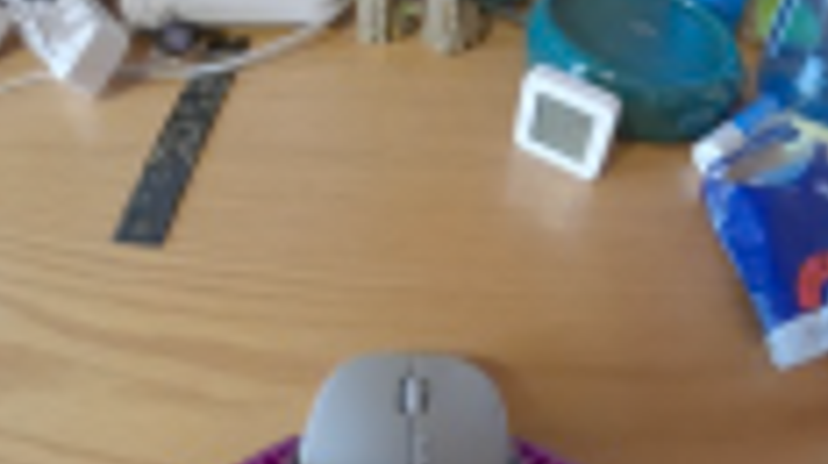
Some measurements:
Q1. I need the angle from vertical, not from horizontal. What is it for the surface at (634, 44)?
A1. ~82°.

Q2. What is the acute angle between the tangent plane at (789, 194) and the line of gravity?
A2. ~80°.

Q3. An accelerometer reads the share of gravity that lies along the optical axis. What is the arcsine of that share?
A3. ~51°.

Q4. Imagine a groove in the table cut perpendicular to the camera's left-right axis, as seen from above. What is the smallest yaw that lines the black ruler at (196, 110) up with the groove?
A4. ~4°.

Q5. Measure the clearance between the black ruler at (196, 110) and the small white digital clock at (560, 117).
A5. ~15.0 cm.

